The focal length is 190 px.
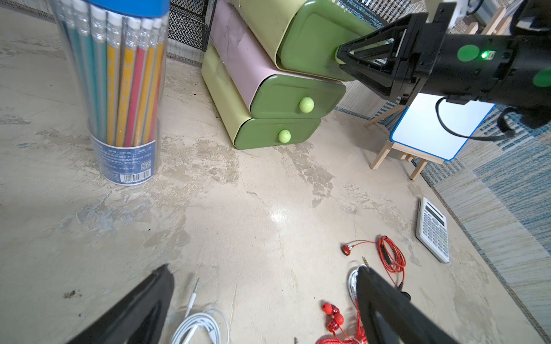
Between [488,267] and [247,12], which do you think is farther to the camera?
[488,267]

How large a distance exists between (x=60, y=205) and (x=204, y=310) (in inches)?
7.21

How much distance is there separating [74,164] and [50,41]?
242 millimetres

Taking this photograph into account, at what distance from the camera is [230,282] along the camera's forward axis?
230 mm

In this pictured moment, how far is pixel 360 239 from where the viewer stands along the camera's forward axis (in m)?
0.363

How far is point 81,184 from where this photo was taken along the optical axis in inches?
8.69

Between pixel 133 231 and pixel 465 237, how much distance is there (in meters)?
0.802

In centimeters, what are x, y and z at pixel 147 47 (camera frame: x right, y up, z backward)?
(-8.7, 8.3, -14.2)

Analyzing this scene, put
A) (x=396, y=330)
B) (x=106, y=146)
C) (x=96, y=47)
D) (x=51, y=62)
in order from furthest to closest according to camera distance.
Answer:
(x=51, y=62)
(x=106, y=146)
(x=96, y=47)
(x=396, y=330)

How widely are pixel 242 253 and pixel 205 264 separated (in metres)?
0.048

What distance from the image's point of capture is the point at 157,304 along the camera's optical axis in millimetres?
79

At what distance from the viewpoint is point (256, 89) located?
10.98 inches

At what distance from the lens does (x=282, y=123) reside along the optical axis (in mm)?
352

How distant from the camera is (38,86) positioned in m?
0.264

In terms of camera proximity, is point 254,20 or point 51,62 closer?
point 254,20

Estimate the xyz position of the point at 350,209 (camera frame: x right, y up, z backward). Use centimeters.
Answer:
(17.4, -8.3, -39.8)

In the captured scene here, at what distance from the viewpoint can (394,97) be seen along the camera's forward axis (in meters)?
0.237

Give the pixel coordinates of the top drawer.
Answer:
(308,44)
